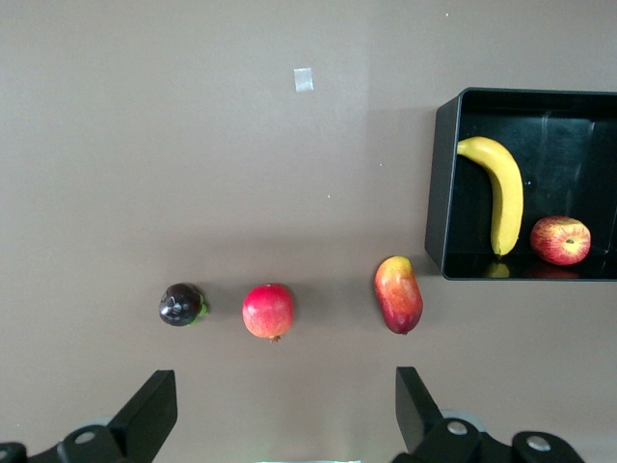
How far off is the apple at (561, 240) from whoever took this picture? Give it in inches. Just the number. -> 21
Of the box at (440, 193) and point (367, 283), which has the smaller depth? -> box at (440, 193)
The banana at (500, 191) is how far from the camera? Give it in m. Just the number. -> 0.53
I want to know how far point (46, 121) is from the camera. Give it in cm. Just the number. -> 52
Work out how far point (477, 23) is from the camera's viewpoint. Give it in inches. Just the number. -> 20
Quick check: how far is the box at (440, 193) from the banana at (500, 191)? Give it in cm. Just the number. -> 10
